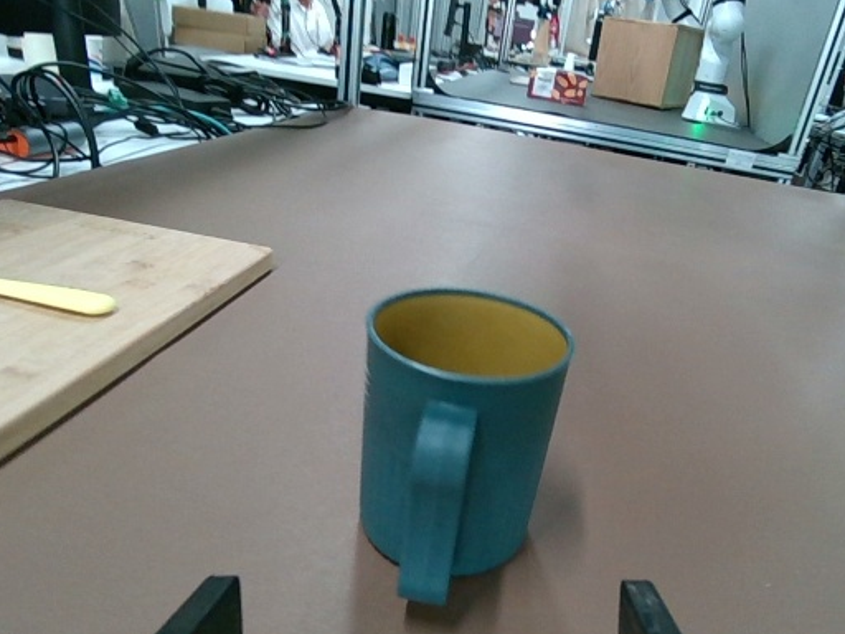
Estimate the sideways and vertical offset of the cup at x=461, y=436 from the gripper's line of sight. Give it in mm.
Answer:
right by 6 millimeters; up by 30 millimeters
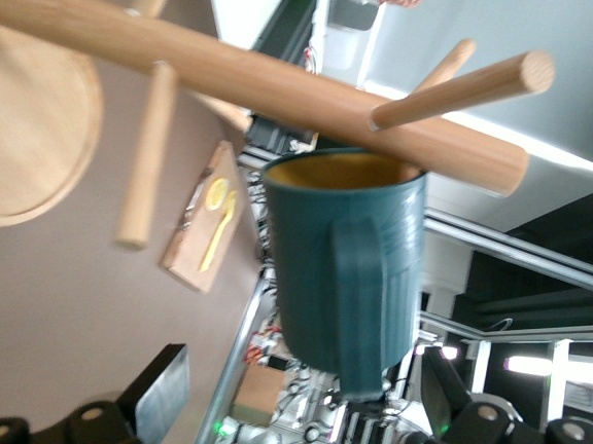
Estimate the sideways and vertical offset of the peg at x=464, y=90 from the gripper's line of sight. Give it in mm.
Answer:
right by 48 millimeters; up by 98 millimeters
